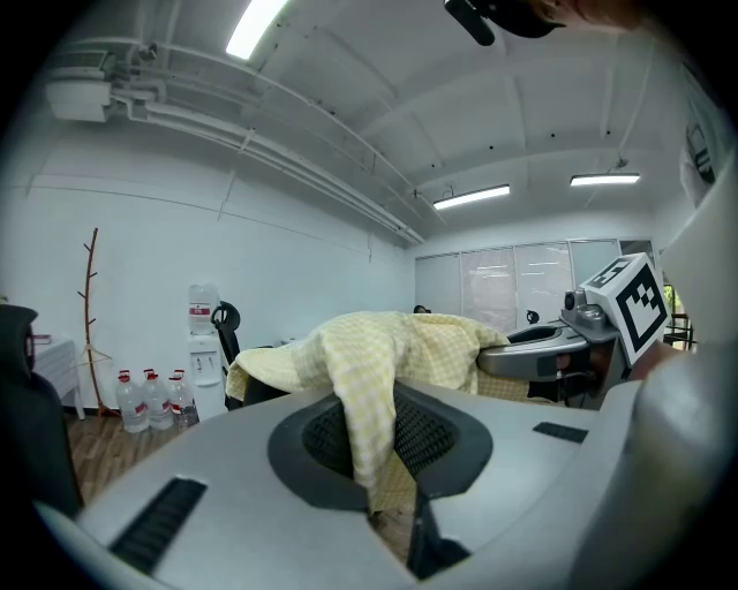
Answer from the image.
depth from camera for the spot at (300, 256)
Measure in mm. around 2165 mm
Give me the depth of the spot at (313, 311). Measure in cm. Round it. around 228 cm
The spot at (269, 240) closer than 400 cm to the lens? yep
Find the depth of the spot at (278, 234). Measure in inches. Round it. around 76 in
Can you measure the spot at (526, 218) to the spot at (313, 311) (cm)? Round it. around 411 cm
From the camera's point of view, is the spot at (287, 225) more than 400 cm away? nope
